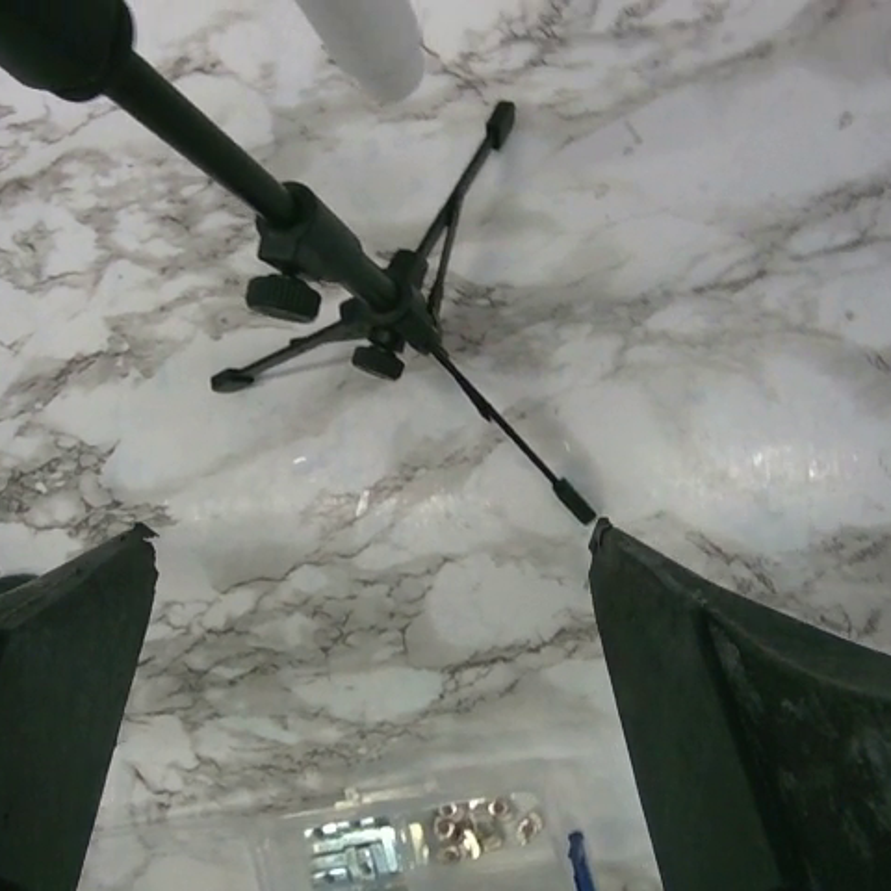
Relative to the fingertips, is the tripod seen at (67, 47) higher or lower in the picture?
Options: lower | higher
higher
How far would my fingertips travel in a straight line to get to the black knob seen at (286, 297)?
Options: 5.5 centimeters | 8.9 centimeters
8.9 centimeters
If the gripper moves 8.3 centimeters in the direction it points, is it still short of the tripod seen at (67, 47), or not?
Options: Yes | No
No
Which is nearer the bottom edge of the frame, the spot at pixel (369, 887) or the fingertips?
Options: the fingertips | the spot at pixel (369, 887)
the spot at pixel (369, 887)
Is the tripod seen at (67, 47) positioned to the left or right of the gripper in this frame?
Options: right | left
left
